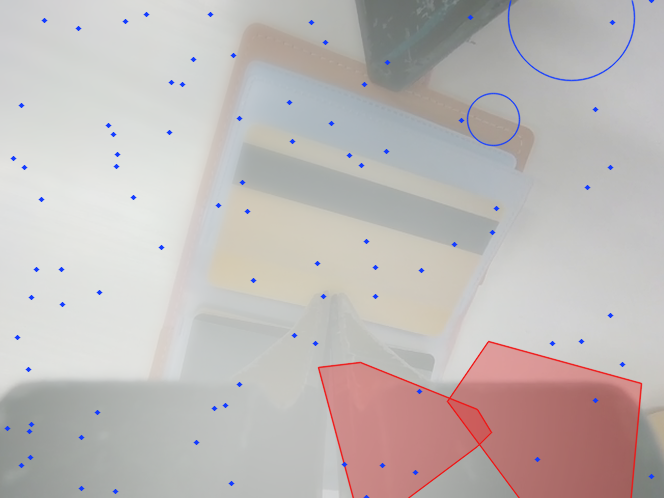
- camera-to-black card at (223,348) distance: 14.1 cm
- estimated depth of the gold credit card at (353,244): 14.3 cm
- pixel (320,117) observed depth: 13.4 cm
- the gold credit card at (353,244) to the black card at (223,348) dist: 5.2 cm
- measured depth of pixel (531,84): 15.9 cm
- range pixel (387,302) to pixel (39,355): 11.4 cm
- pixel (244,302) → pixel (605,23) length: 16.2 cm
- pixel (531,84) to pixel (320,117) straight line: 8.2 cm
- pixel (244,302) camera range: 14.6 cm
